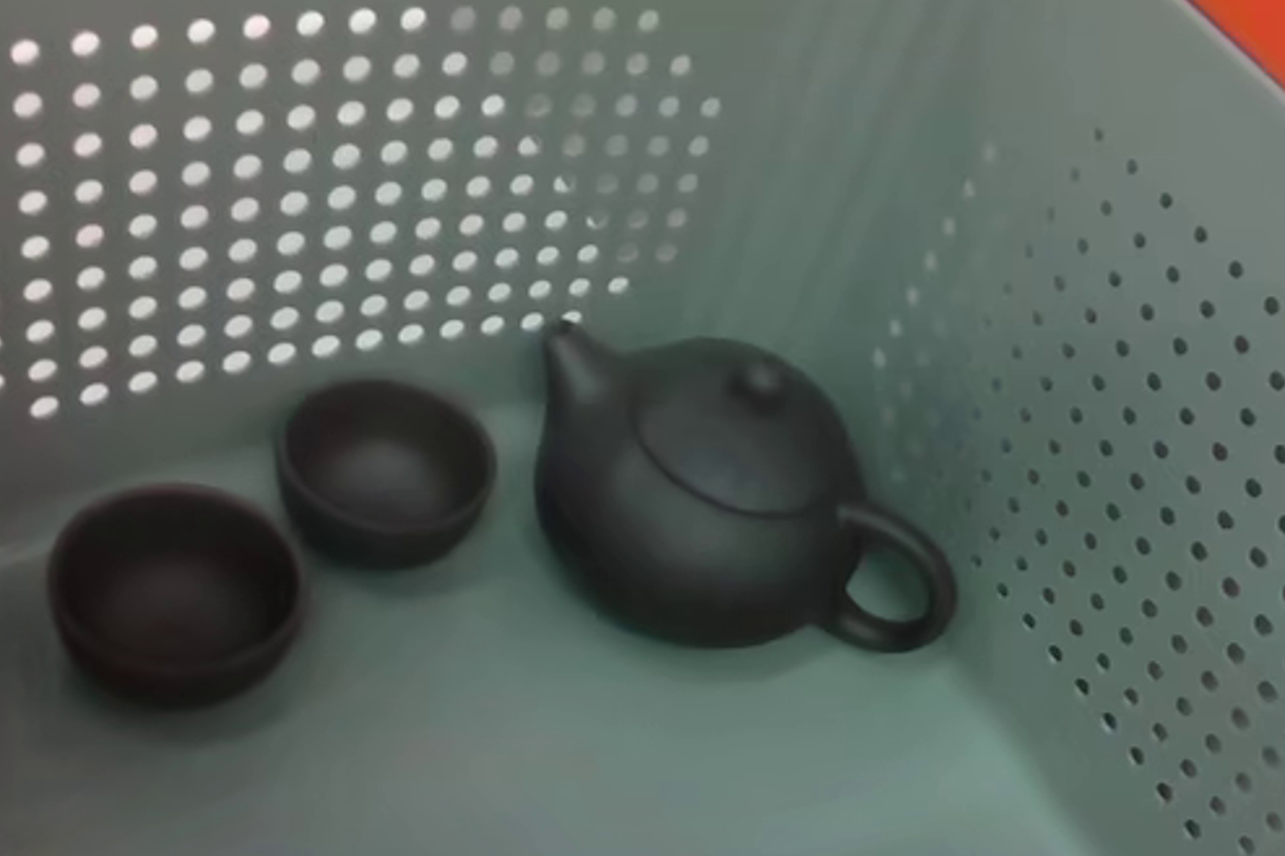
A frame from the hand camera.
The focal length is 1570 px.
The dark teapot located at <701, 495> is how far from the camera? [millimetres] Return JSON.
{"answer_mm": 360}
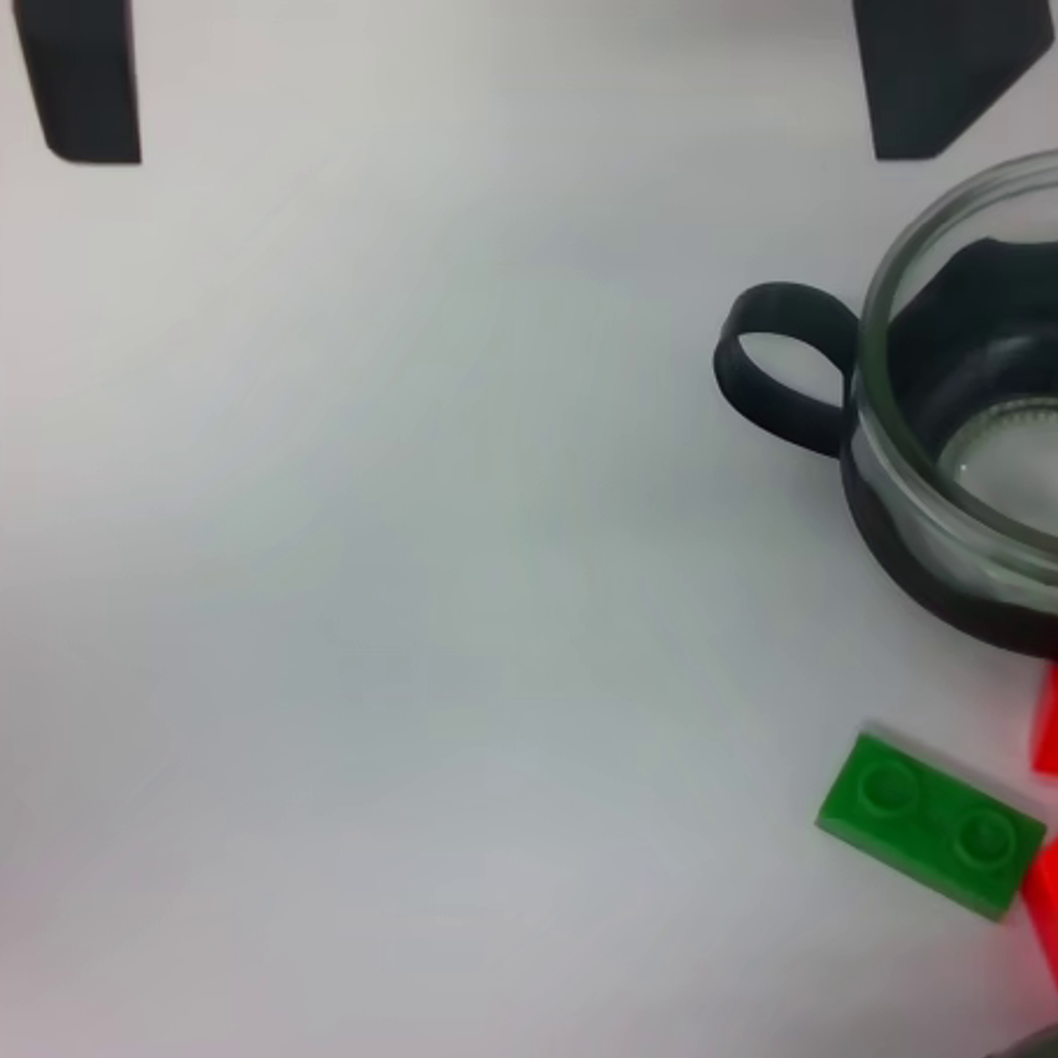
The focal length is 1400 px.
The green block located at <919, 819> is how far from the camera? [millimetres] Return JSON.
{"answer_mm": 224}
